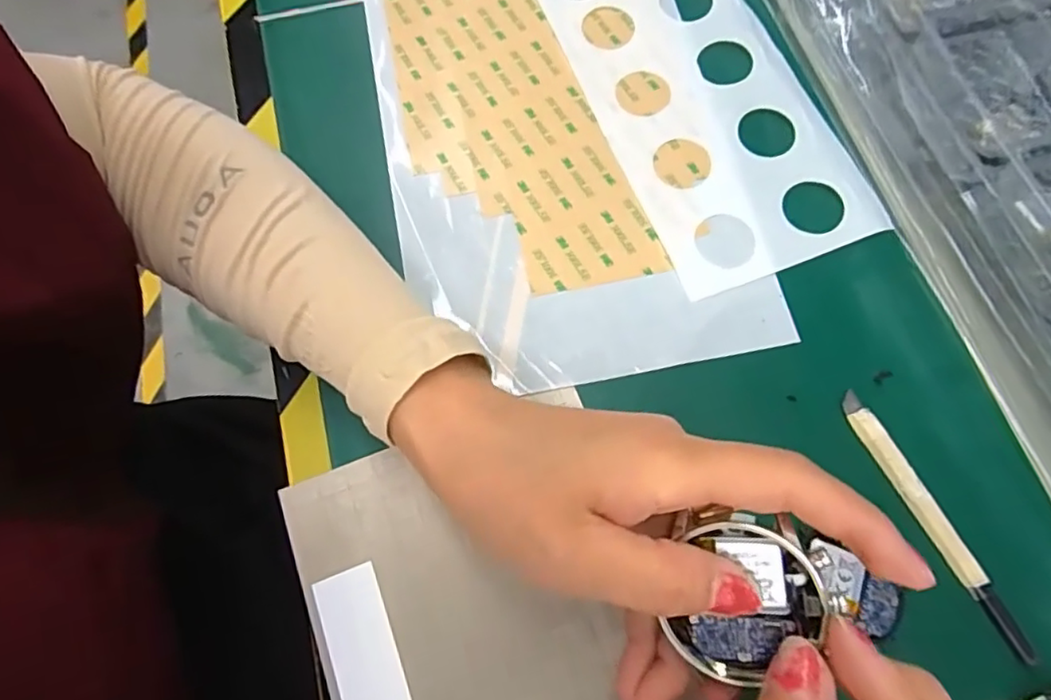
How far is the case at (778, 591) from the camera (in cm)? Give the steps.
Edge pixels: (744, 513), (744, 689)
True span across the view ≈ 4.8 cm
Span in pixels = 689 - 513 = 176 px
Focal length ≈ 610 px
Distance = focal length · true span / span in pixels = 610 · 4.8 / 176 = 16.6 cm
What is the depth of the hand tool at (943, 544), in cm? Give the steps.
Edge pixels: (845, 395), (1035, 665)
True span across the view ≈ 13.3 cm
Span in pixels = √((1035 - 845)² + (665 - 395)²) = 330 px
Distance = focal length · true span / span in pixels = 610 · 13.3 / 330 = 24.6 cm
